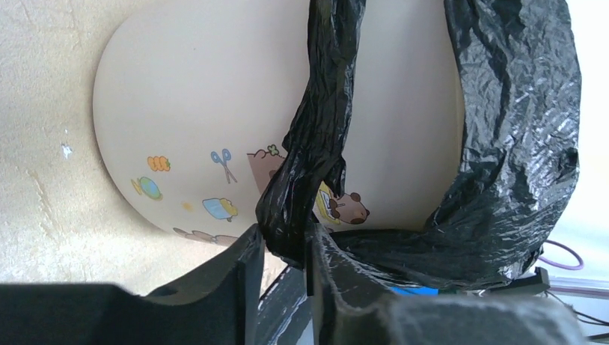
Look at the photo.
Question: Camera-to-spot at column 154, row 81 range? Give it in cm. Answer in JSON.
Answer: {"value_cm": 17.7}

Question: Looking at this photo, is the spot at column 57, row 155 or the spot at column 259, row 275 farther from where the picture was taken? Answer in JSON.
Answer: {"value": "spot at column 57, row 155"}

Question: I wonder if the spot at column 99, row 118 is further away from the camera than the spot at column 266, row 337. Answer in JSON.
Answer: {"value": false}

Question: The spot at column 319, row 197 — depth? Give it in cm. Answer in JSON.
Answer: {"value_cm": 14.0}

Question: How much distance separates the camera from the spot at column 457, row 278? Give it in cm. Answer in JSON.
Answer: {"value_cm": 13.1}

Question: What's the as-the-crow-flies distance from the spot at column 457, row 278 to the spot at column 266, row 337? Give it in cm. Answer in JSON.
Answer: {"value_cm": 34.2}

